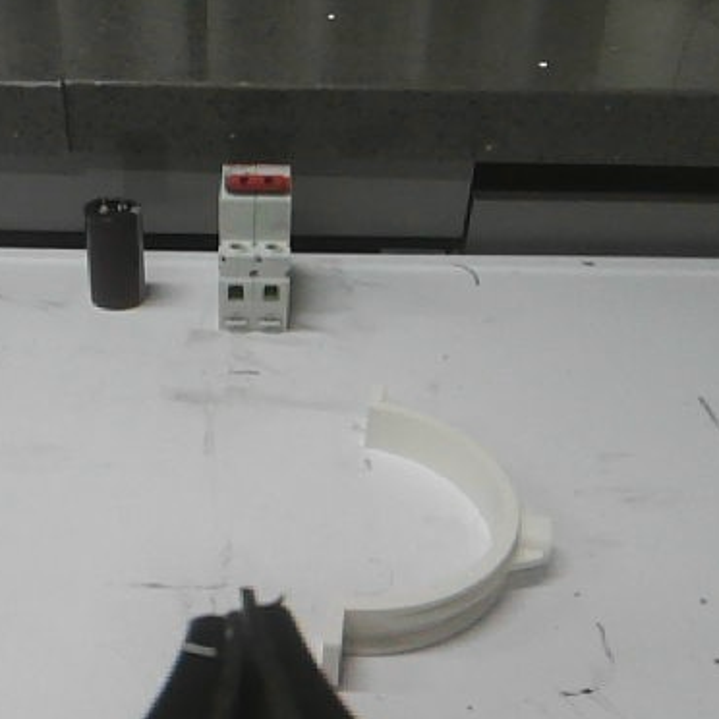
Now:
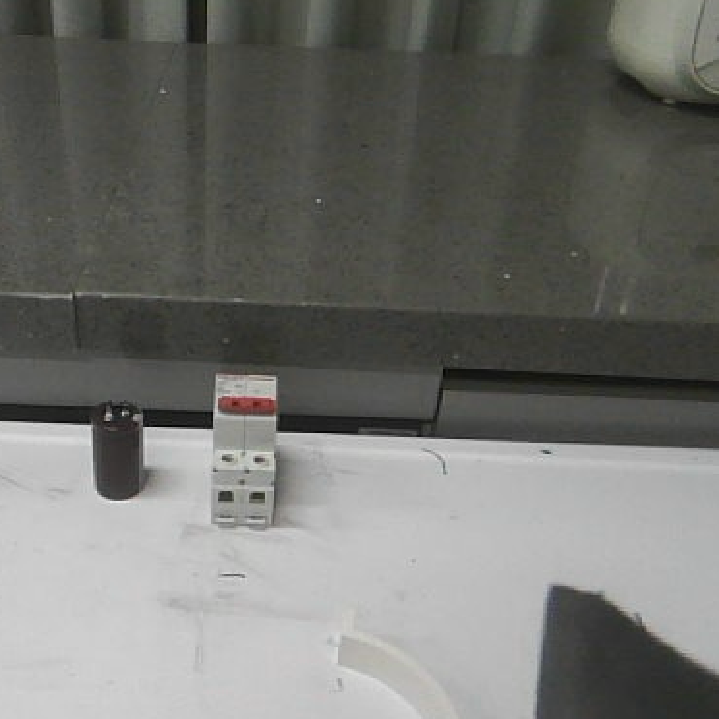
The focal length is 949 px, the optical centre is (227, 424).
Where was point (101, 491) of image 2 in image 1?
[98, 303]
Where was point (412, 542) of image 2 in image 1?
[444, 341]
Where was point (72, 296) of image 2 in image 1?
[61, 85]
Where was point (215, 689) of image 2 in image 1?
[227, 469]
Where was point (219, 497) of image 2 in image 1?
[228, 296]
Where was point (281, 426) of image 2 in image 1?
[295, 248]
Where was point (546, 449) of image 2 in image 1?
[587, 261]
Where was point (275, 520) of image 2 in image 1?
[291, 325]
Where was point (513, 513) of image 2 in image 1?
[555, 315]
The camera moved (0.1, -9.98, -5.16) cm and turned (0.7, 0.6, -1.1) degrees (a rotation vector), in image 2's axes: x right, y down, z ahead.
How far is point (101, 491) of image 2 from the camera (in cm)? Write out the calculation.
Match in image 1: (98, 303)
Lens distortion: small
With the camera's turn undone = (98, 303) rotated by (-0.7, -0.6, 1.1) degrees = (90, 312)
Disparity in y = 312 − 491 = -179 px
Pixels from centre = 312 − 424 = -112 px
Depth = (focal length × move down − pixels from centre × move ahead) ÷ disparity = (949 × (-9.98) − (-112) × (-5.16)) ÷ (-179) = (-9471.02 − 577.92) ÷ (-179) = -10048.94 ÷ (-179) = 56.1 cm
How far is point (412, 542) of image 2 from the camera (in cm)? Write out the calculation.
Match in image 1: (444, 341)
Lens distortion: small
With the camera's turn undone = (444, 341) rotated by (-0.7, -0.6, 1.1) degrees = (435, 357)
Disparity in y = 357 − 542 = -185 px
Pixels from centre = 357 − 424 = -67 px
Depth = (focal length × move down − pixels from centre × move ahead) ÷ disparity = (949 × (-9.98) − (-67) × (-5.16)) ÷ (-185) = (-9471.02 − 345.72) ÷ (-185) = -9816.74 ÷ (-185) = 53.1 cm
